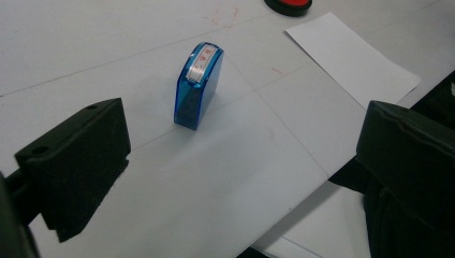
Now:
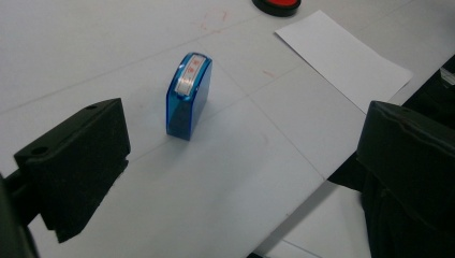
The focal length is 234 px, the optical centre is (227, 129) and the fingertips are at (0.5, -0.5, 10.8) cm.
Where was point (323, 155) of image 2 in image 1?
[328, 153]
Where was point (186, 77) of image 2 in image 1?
[197, 65]
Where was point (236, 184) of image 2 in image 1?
[241, 177]
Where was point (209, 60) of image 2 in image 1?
[221, 51]
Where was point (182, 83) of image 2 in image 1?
[194, 70]
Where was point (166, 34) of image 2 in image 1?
[178, 26]
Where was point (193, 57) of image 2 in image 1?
[205, 46]
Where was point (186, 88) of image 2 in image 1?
[197, 75]
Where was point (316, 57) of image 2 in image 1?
[324, 57]
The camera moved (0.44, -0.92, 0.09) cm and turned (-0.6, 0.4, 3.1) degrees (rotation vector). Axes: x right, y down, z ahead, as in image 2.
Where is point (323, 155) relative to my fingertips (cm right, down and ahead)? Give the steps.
Same point in image 1: (328, 153)
Lens distortion: small
With the camera's turn undone = (328, 153) rotated by (0.6, -0.4, -3.1) degrees = (327, 145)
Shift in y = 145 - 155 = -10 px
Pixels from centre = 145 - 129 = 16 px
Depth = (focal length * move down - pixels from centre * move ahead) / shift = (234 * (-0.92) - 16 * 0.09) / (-10) = (-215.28 - 1.44) / (-10) = -216.72 / (-10) = 21.7 cm
Right of the camera = (x - centre x) * depth / focal length = (323 - 227) * 21.7 / 234 = 8.9 cm
Down from the camera = (y - centre y) * depth / focal length = (155 - 129) * 21.7 / 234 = 2.4 cm
From the fingertips = (right, down, depth) - fingertips = (8.9, 2.4, 21.7) - (0.5, -0.5, 10.8) = (8.4, 2.9, 10.9) cm
Between the fingers? no
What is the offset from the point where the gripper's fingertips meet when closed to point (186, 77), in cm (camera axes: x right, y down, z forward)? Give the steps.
Same point in image 1: (197, 65)
Lens distortion: small
With the camera's turn undone = (197, 65) rotated by (0.6, -0.4, -3.1) degrees = (192, 64)
Shift in y = 64 - 77 = -13 px
Pixels from centre = 64 - 129 = -65 px
Depth = (focal length * move down - pixels from centre * move ahead) / shift = (234 * (-0.92) - (-65) * 0.09) / (-13) = (-215.28 - (-5.85)) / (-13) = -209.43 / (-13) = 16.1 cm
Right of the camera = (x - centre x) * depth / focal length = (186 - 227) * 16.1 / 234 = -2.8 cm
Down from the camera = (y - centre y) * depth / focal length = (77 - 129) * 16.1 / 234 = -3.6 cm
From the fingertips = (right, down, depth) - fingertips = (-2.8, -3.6, 16.1) - (0.5, -0.5, 10.8) = (-3.3, -3.1, 5.3) cm
Between the fingers? no
